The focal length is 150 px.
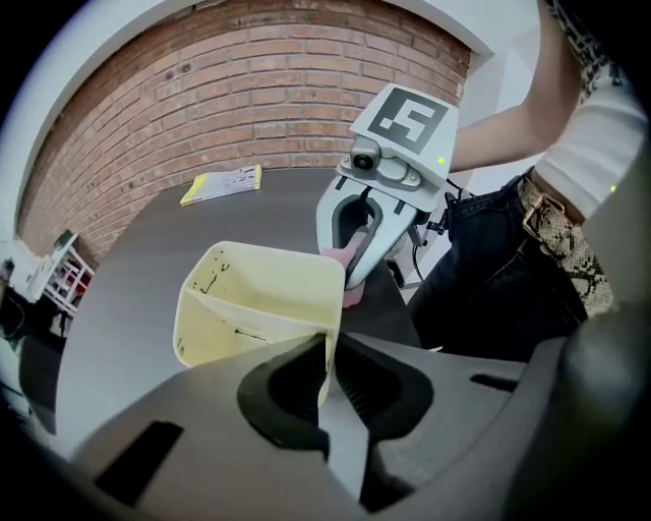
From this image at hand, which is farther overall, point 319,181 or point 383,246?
point 319,181

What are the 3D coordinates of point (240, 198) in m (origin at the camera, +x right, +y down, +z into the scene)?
(-0.243, -0.166, 0.382)

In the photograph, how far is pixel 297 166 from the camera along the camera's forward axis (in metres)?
0.558

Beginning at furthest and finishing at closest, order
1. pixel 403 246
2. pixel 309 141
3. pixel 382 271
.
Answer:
1. pixel 403 246
2. pixel 309 141
3. pixel 382 271

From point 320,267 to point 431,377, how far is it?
10.3cm

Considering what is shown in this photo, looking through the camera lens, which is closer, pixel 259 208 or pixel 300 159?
pixel 259 208

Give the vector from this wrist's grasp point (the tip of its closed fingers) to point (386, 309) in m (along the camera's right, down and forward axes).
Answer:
(0.073, 0.018, 0.090)

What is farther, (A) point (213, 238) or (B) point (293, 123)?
(B) point (293, 123)

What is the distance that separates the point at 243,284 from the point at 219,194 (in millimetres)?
408

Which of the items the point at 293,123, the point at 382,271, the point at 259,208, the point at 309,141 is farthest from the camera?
the point at 309,141

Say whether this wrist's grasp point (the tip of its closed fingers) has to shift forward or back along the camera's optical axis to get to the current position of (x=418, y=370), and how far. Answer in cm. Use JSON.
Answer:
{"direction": "back", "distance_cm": 5.8}

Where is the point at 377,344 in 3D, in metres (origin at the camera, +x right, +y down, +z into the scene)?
(0.031, 0.054, 0.086)

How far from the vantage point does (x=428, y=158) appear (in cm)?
9.4

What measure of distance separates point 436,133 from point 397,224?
86mm

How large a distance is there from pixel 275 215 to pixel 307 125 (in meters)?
0.401

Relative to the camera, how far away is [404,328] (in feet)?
0.600

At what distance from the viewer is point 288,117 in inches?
16.43

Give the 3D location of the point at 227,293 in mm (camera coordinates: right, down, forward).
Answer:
(-99, 35, 135)

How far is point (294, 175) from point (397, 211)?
48.0 centimetres

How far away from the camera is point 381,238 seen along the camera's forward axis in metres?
0.135

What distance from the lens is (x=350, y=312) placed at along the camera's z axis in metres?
0.196

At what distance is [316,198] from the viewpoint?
39.1 centimetres

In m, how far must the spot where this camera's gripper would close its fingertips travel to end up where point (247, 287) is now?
0.099

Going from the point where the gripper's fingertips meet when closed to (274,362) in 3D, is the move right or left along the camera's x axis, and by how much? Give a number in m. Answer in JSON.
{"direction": "left", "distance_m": 0.034}

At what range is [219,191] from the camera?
1.298 ft

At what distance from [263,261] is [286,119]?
22.71 inches

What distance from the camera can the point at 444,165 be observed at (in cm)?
9.0
